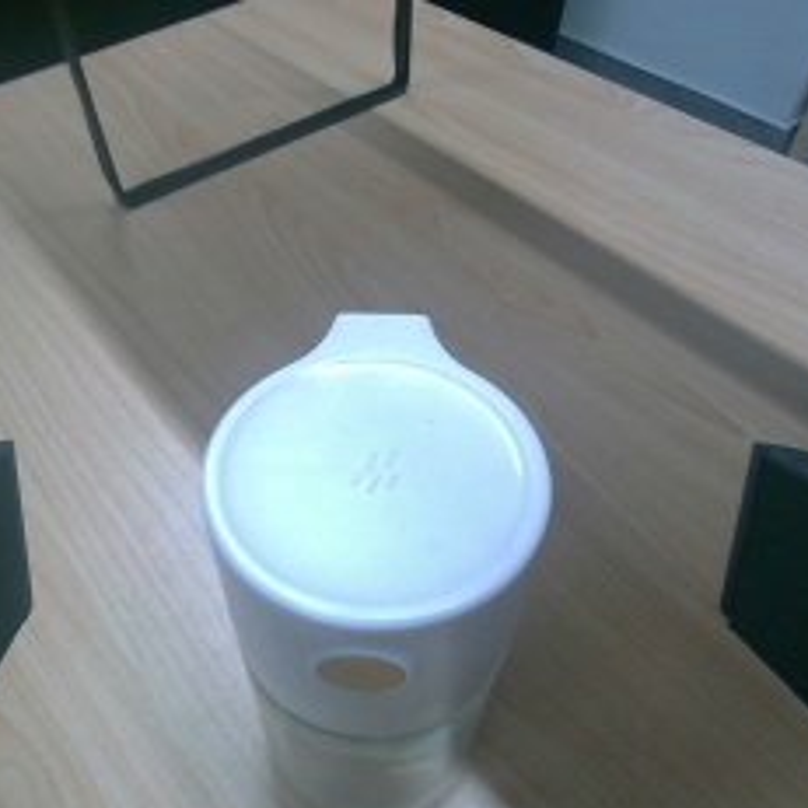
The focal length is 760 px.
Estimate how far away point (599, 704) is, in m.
0.298
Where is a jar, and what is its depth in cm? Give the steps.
Position in the image: (376, 540)
Edges: (229, 603), (546, 527)
Size in pixels = √((546 − 229)² + (603 − 527)²) = 326 px
True size ≈ 7.8 cm
Distance from the camera = focal length × true size / size in pixels = 760 × 7.8 / 326 = 18.2 cm
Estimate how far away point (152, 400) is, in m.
0.420
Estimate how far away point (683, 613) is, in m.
0.321
